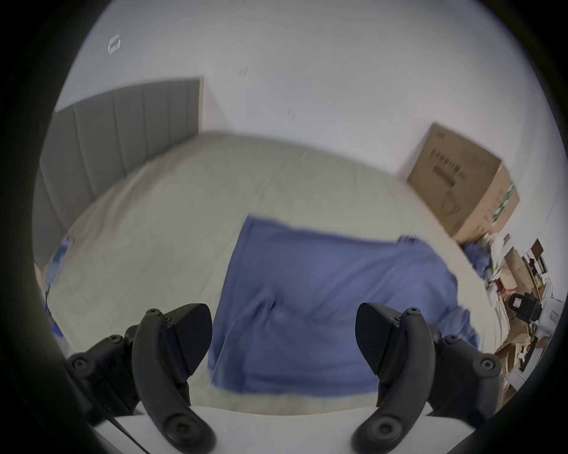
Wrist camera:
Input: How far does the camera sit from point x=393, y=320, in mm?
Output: 62
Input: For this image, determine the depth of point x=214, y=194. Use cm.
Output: 43.2
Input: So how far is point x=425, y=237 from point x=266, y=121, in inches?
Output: 40.8
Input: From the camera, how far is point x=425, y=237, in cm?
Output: 49.9
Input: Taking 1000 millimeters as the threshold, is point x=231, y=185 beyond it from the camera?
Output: Nope
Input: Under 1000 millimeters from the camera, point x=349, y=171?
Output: Yep
